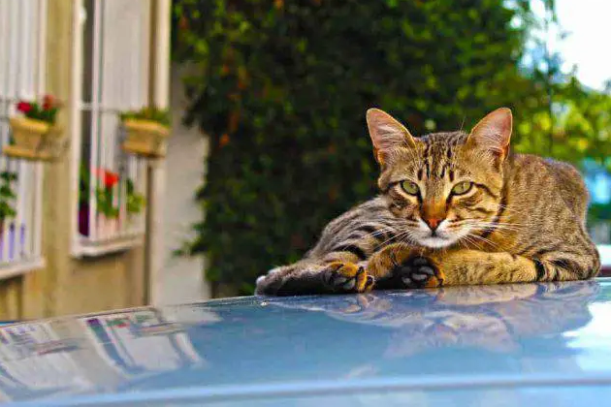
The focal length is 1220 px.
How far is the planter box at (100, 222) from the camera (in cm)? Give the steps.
Opposite edges: (78, 222), (118, 222)
Real span ≈ 26.1 cm
Apparent span = 118 − 78 = 40 px
Depth = focal length × real span ÷ apparent span = 1220 × 26.1 ÷ 40 = 796.0 cm
